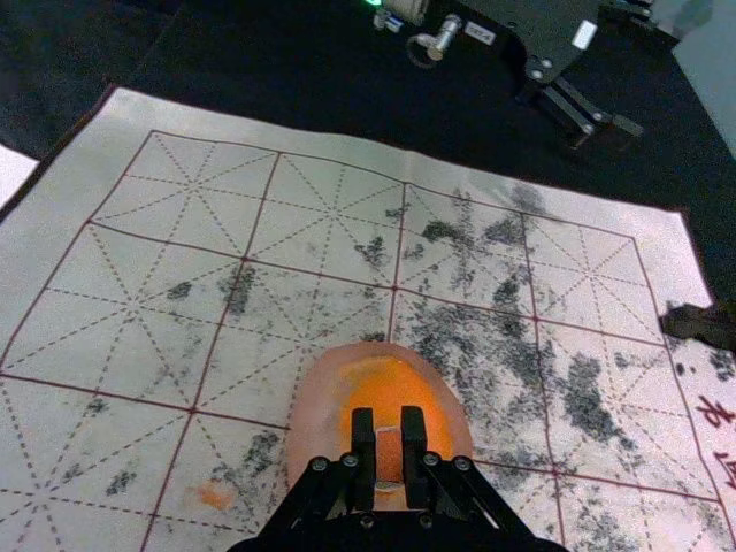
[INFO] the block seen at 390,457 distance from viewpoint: 0.152 m
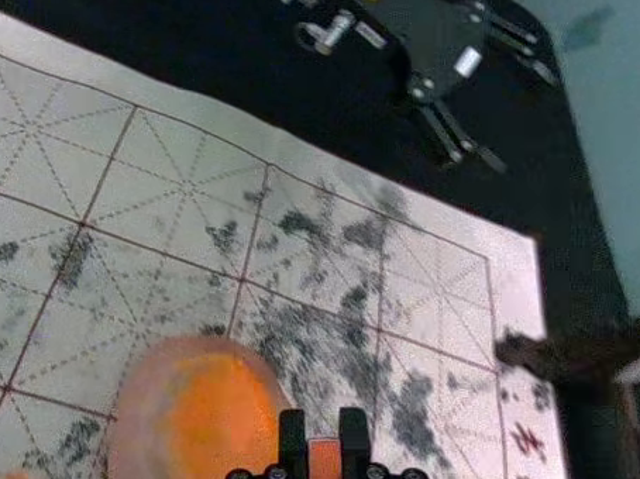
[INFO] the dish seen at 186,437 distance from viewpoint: 0.268 m
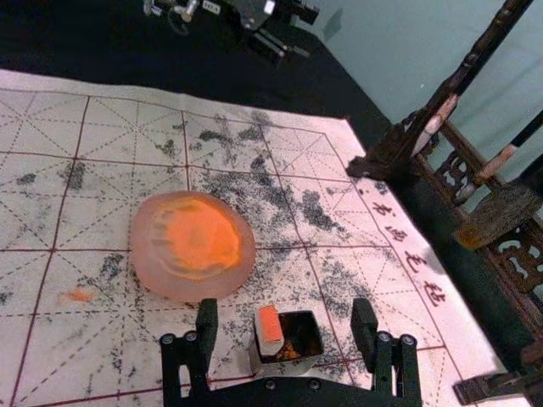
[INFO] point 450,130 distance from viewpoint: 0.339 m
